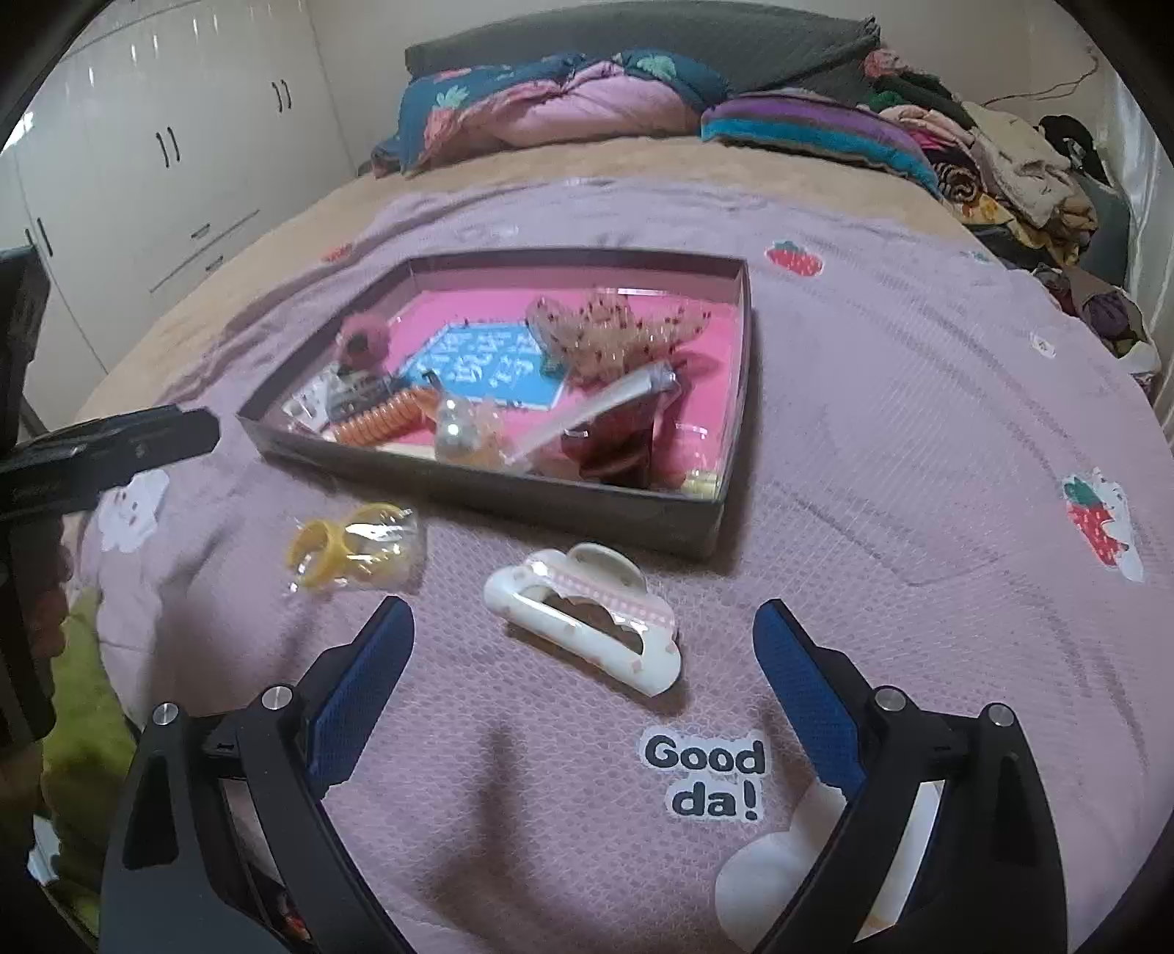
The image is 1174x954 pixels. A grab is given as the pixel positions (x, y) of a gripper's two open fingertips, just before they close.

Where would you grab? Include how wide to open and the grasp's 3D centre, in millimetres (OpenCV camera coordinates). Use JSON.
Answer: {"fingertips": [[505, 564], [707, 663]], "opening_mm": 89, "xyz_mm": [6, 49, 164]}

